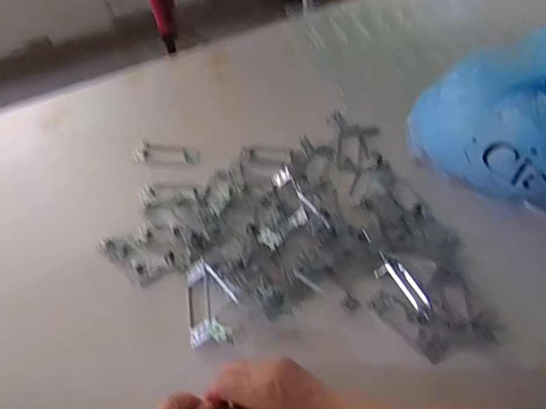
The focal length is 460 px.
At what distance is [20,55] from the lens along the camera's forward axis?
2434 mm

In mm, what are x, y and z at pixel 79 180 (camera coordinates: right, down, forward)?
(-312, -39, 770)

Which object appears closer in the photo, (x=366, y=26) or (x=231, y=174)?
(x=231, y=174)

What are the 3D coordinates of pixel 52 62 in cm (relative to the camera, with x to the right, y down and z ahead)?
(-115.5, -74.7, 251.7)

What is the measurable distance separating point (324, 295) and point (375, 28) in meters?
0.713

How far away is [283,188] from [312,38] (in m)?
0.470

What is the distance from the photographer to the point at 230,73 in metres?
0.959

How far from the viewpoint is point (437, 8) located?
114.8 centimetres

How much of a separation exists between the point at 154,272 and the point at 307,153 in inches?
12.27

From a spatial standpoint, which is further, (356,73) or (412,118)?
(356,73)

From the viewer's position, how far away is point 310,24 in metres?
1.043

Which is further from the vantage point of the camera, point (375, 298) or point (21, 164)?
point (21, 164)

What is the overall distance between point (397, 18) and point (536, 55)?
1.531ft

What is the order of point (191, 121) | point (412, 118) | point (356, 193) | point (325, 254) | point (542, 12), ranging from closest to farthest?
1. point (325, 254)
2. point (356, 193)
3. point (412, 118)
4. point (191, 121)
5. point (542, 12)

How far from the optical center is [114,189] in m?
0.769

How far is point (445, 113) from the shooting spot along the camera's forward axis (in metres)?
0.668

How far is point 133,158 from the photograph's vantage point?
2.573 feet

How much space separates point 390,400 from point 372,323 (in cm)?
8.9

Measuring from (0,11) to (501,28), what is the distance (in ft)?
7.510

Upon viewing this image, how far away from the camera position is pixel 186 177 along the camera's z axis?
755mm

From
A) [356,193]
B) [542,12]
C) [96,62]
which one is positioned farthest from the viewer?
[96,62]

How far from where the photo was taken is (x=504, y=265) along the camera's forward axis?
26.20 inches

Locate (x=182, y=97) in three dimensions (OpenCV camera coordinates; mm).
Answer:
(-184, -221, 961)
